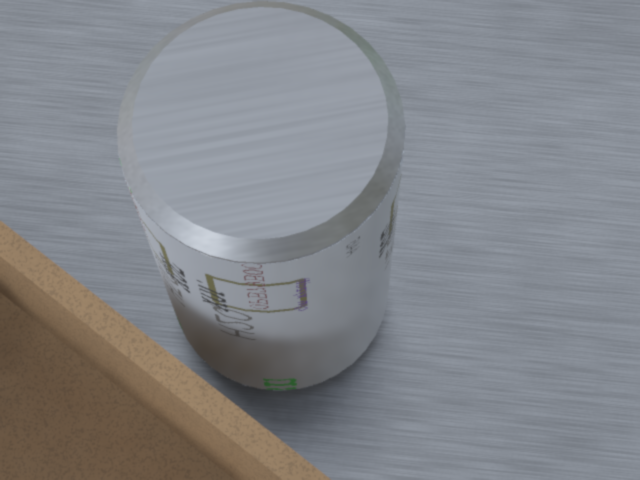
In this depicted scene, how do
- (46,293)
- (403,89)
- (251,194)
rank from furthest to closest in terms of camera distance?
1. (403,89)
2. (46,293)
3. (251,194)

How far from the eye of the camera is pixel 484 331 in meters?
0.415

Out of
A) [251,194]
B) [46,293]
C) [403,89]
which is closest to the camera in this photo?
[251,194]

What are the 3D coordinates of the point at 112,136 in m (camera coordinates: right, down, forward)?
(-0.067, -0.034, 0.440)

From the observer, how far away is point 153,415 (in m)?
0.404

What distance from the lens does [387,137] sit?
0.998ft

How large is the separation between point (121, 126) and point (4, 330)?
128 mm

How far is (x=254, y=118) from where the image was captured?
30.6cm

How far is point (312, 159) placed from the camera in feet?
0.992

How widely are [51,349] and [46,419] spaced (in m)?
0.022

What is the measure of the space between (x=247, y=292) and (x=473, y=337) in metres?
0.117

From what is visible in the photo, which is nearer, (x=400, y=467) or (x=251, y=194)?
(x=251, y=194)

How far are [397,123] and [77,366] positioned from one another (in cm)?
15.1

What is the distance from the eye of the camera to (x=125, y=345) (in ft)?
1.105

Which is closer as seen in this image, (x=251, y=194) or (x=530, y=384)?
(x=251, y=194)

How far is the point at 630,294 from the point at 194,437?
142mm

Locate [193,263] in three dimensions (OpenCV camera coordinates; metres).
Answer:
(-0.029, 0.005, 0.310)

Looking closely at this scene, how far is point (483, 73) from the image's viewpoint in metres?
0.446

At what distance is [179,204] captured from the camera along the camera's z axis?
0.299 metres

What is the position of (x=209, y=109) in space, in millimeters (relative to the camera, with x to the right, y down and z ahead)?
(-25, -30, 307)

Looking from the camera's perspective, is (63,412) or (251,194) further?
(63,412)

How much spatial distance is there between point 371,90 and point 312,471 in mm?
92

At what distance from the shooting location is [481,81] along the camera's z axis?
445mm
